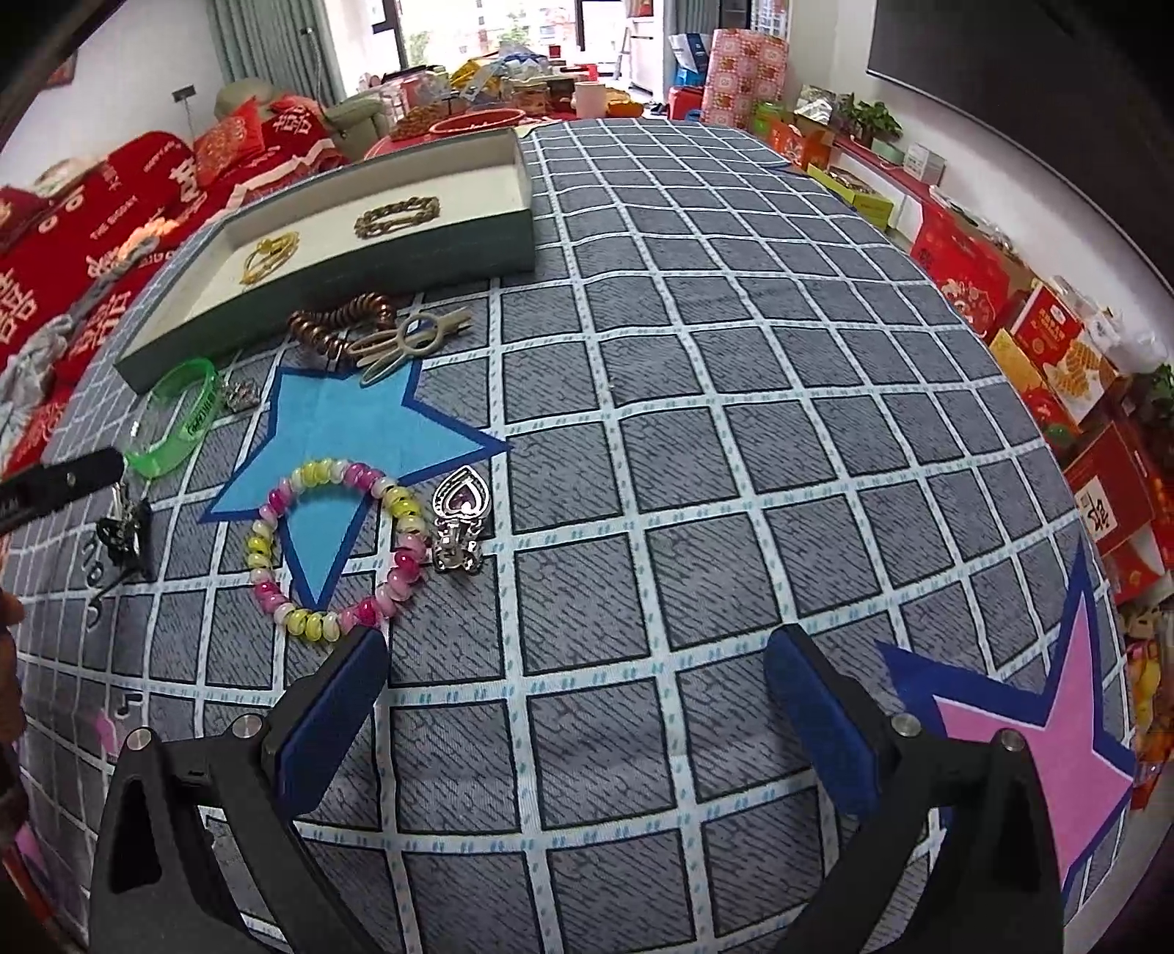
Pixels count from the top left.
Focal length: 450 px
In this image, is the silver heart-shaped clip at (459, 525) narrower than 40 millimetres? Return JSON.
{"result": true}
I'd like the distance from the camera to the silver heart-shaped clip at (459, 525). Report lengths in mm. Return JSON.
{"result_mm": 132}
